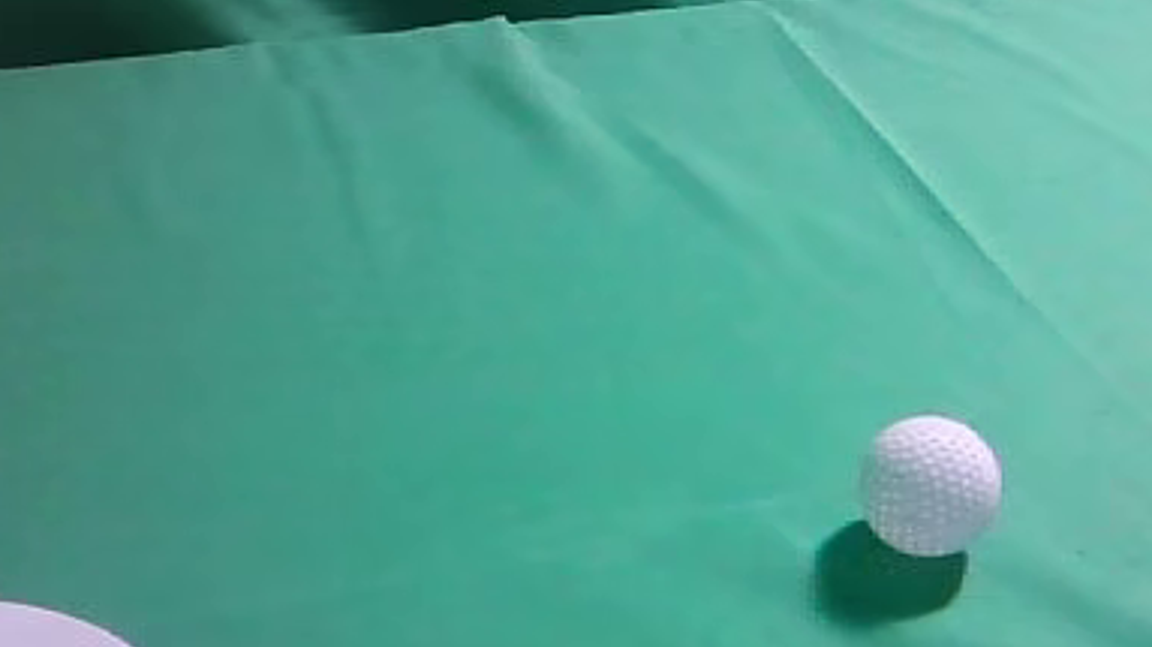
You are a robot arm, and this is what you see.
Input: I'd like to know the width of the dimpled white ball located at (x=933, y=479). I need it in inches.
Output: 1.5 inches.
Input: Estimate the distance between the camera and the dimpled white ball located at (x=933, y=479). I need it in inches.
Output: 15.6 inches.
